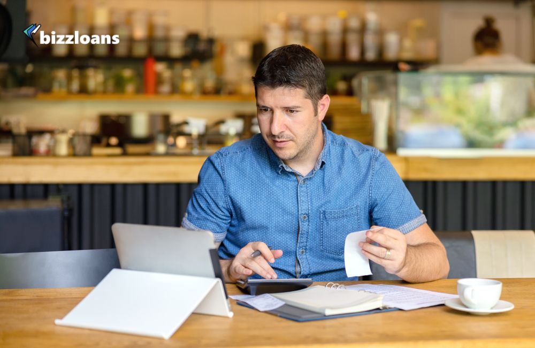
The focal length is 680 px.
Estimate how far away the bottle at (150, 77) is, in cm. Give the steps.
Edge pixels: (150, 56), (149, 94)
Actual size ≈ 35.2 cm
Apparent size = √((150 - 149)² + (94 - 56)²) = 38 px
Distance from the camera = focal length · actual size / apparent size = 680 · 35.2 / 38 = 629.9 cm
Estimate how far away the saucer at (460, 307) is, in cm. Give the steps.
Edge pixels: (444, 304), (514, 307)
Actual size ≈ 14.4 cm
Apparent size = √((514 - 444)² + (307 - 304)²) = 70 px
Distance from the camera = focal length · actual size / apparent size = 680 · 14.4 / 70 = 139.9 cm
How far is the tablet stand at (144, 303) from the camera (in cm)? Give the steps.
Edge pixels: (80, 301), (232, 315)
Actual size ≈ 30.3 cm
Apparent size = √((232 - 80)² + (315 - 301)²) = 153 px
Distance from the camera = focal length · actual size / apparent size = 680 · 30.3 / 153 = 134.7 cm
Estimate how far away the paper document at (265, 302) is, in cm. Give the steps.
Edge pixels: (243, 305), (284, 302)
Actual size ≈ 8.9 cm
Apparent size = √((284 - 243)² + (305 - 302)²) = 41 px
Distance from the camera = focal length · actual size / apparent size = 680 · 8.9 / 41 = 147.6 cm
